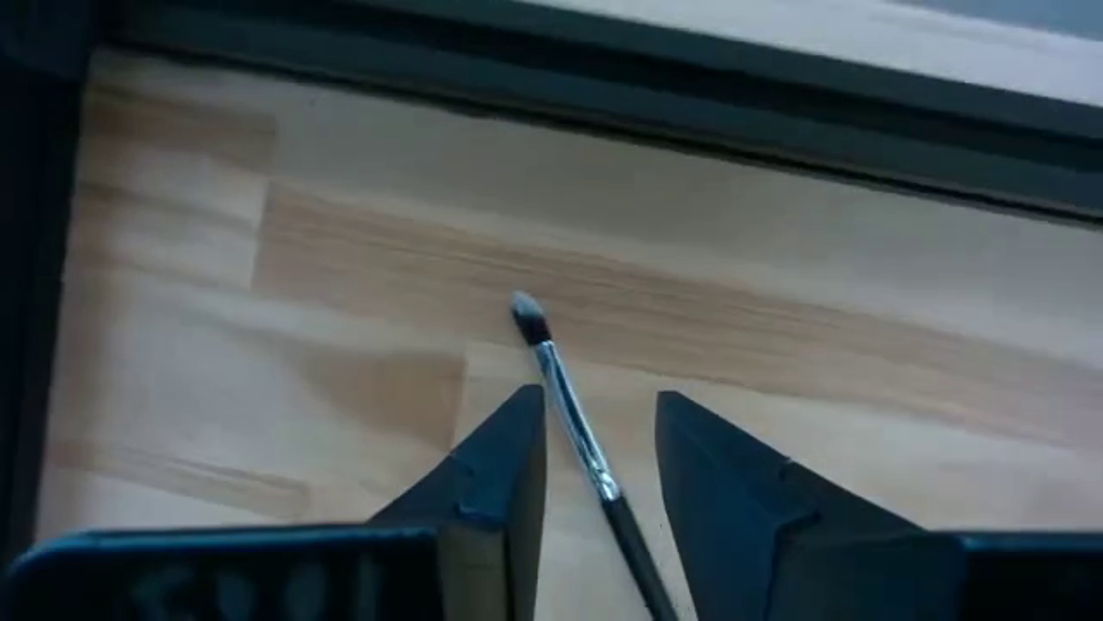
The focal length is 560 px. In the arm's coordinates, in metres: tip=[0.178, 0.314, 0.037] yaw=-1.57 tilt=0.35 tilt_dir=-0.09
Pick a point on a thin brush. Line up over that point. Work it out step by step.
Thin brush: at (588, 452)
Where the gripper would land: (597, 397)
Offset right in the image ≈ -0.002 m
Offset up in the image ≈ -0.013 m
Image right, in the arm's axes = (cos(yaw), sin(yaw)) = (cos(-1.57), sin(-1.57)) = (0.001, -1.000)
Image up, in the arm's axes = (-sin(yaw), cos(yaw)) = (1.000, 0.001)
Move = offset right × image right + offset up × image up = -0.002 × (0.001, -1.000) + (-0.013) × (1.000, 0.001) = (-0.013, 0.002) m
Target = tip + move = (0.178, 0.314) + (-0.013, 0.002) = (0.165, 0.316) m
Distance to move = √((-0.013)² + 0.002²) = 0.013 m
Lined up to begin with (within 0.02 m)? 0.013 < 0.02, so yes
